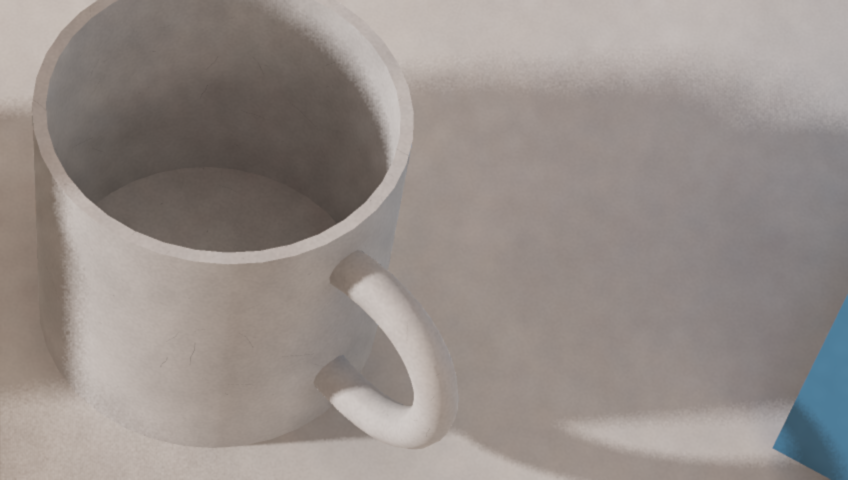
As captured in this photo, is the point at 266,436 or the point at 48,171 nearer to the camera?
the point at 48,171

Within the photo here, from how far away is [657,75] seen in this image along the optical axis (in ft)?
2.014

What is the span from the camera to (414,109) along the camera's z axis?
596 millimetres

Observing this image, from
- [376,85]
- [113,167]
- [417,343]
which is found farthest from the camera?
[113,167]

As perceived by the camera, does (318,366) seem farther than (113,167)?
No

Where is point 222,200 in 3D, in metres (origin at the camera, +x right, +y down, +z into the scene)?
(-0.052, -0.010, 0.565)

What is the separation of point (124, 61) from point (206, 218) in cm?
5.5

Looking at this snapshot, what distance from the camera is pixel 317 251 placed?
1.548 ft

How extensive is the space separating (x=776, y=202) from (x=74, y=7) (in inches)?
7.80

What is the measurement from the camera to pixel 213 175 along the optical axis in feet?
1.868

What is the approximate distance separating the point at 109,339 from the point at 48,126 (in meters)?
0.050

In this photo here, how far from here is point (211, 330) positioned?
48.6 centimetres

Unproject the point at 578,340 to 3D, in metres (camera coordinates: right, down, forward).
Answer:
(0.039, 0.025, 0.558)

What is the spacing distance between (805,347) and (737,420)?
0.101 ft

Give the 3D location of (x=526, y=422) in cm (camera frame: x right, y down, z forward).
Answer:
(2.5, 4.5, 54.2)

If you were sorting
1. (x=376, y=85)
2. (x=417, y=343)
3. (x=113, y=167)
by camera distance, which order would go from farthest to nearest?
(x=113, y=167)
(x=376, y=85)
(x=417, y=343)

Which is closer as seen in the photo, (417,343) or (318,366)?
(417,343)

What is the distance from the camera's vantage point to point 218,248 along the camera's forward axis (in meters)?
0.556

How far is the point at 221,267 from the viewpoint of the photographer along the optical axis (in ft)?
1.530

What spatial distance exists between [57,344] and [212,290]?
0.225 ft

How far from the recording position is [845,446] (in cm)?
53.0

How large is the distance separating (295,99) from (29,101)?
0.270 feet

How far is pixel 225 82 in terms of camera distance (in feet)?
1.783
